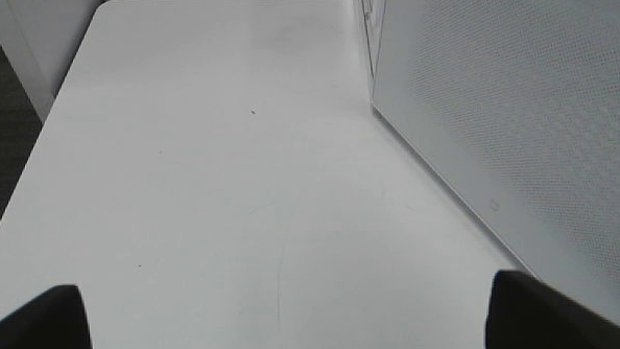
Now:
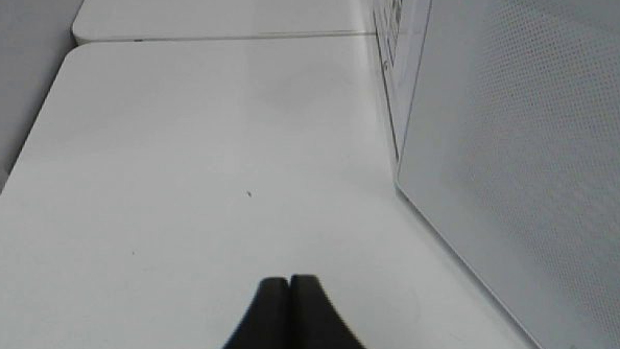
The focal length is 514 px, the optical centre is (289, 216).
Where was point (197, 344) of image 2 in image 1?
[213, 213]
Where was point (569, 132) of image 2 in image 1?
[482, 30]
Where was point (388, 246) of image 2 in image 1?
[363, 150]
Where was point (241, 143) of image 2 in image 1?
[246, 76]
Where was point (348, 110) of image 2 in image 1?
[335, 52]
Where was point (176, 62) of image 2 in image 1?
[191, 14]
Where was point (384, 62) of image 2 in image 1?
[366, 13]
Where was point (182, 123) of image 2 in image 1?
[197, 61]
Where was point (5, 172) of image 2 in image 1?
[52, 96]
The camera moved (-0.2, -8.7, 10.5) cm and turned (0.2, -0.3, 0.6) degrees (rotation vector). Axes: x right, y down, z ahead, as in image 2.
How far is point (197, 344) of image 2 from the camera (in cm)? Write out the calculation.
In image 1: (213, 213)
Lens distortion: small
Corrected for the turn = (213, 213) rotated by (-0.2, 0.3, -0.6) degrees = (216, 216)
Parallax in y = 216 - 344 = -128 px
Pixels from centre = 216 - 216 = 0 px
Depth = (focal length × move down - pixels from centre × move ahead) / parallax = (514 × (-8.7) - 0 × 10.5) / (-128) = (-4471.8 - 0) / (-128) = -4471.8 / (-128) = 34.9 cm
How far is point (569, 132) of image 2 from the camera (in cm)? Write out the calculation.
In image 1: (482, 30)
Lens distortion: small
Corrected for the turn = (482, 30) rotated by (-0.2, 0.3, -0.6) degrees = (483, 30)
Parallax in y = 30 - 132 = -102 px
Pixels from centre = 30 - 216 = -186 px
Depth = (focal length × move down - pixels from centre × move ahead) / parallax = (514 × (-8.7) - (-186) × 10.5) / (-102) = (-4471.8 - (-1953)) / (-102) = -2518.8 / (-102) = 24.7 cm
